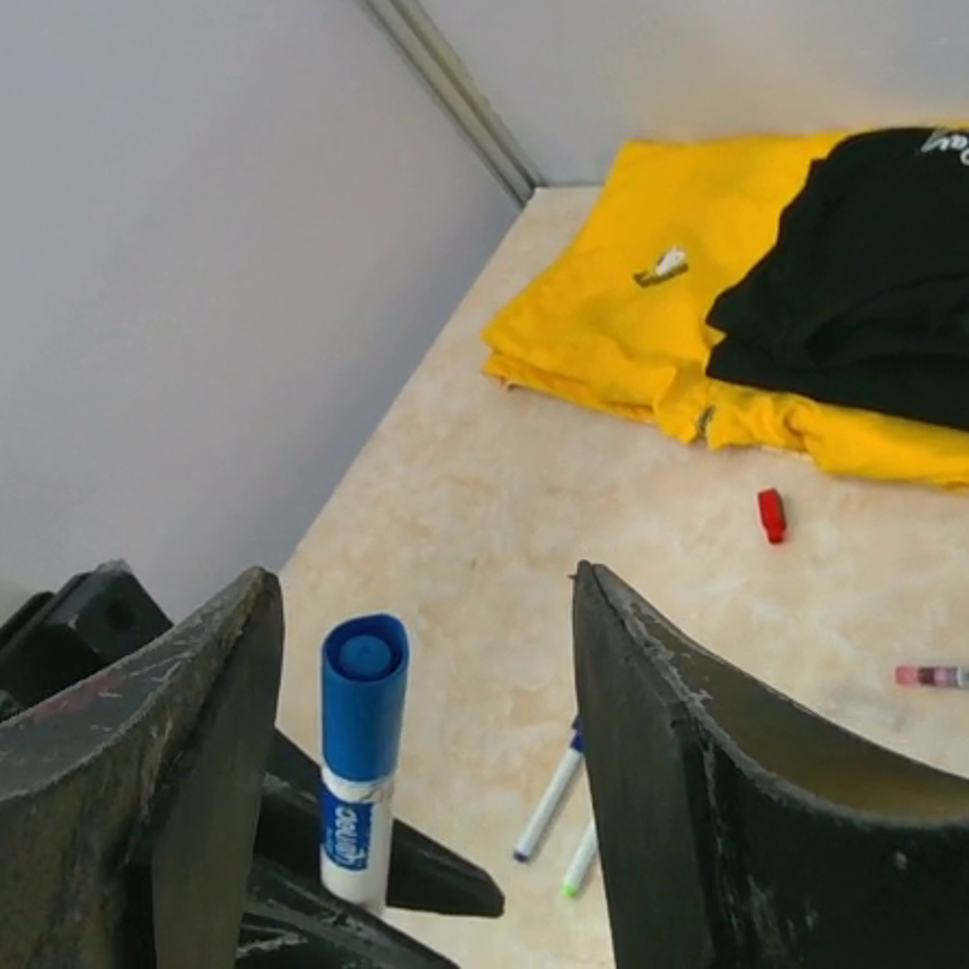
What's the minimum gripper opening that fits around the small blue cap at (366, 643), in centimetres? Around 1.4 cm across.
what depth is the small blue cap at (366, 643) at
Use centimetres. It's about 16.4 cm away.
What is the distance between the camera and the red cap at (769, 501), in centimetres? About 57.2 cm.
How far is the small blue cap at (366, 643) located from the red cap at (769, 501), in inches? ~18.0 in
